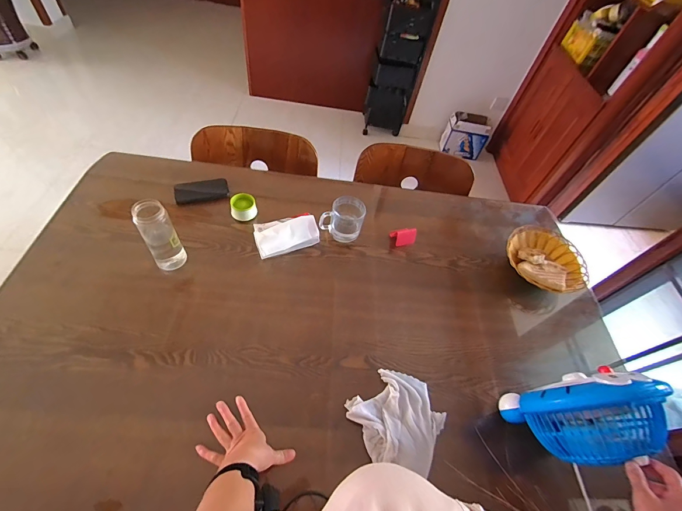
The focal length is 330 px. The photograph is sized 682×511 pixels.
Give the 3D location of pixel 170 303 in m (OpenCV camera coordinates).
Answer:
(-0.399, 0.113, 0.765)

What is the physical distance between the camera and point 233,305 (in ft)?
2.558

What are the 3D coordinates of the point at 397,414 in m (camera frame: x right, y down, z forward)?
(0.115, 0.322, 0.659)

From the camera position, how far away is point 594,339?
2.807 ft

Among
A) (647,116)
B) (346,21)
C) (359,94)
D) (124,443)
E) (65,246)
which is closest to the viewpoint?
(124,443)

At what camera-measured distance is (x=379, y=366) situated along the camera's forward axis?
2.397 ft

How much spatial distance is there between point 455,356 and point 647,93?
1.330 metres

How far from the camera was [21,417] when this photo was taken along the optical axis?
589 mm

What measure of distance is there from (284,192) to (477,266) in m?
0.617

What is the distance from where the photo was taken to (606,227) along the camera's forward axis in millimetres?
2115

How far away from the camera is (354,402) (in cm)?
67.0

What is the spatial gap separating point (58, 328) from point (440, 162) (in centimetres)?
112.7

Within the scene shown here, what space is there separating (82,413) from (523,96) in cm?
243.8

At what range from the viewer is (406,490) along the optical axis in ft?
0.928

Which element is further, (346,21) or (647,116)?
(346,21)

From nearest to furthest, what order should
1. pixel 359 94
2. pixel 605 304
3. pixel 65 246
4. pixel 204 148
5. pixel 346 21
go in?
pixel 65 246 < pixel 204 148 < pixel 605 304 < pixel 346 21 < pixel 359 94

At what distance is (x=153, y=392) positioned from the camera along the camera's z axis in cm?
64.1

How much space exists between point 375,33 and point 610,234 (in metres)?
1.957

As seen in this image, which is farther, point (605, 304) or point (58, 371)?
point (605, 304)

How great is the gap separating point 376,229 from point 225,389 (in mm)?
585

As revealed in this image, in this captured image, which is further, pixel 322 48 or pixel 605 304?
pixel 322 48

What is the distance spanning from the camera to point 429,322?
2.630ft

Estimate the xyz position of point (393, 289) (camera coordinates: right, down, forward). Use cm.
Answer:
(13.3, 8.7, 82.8)
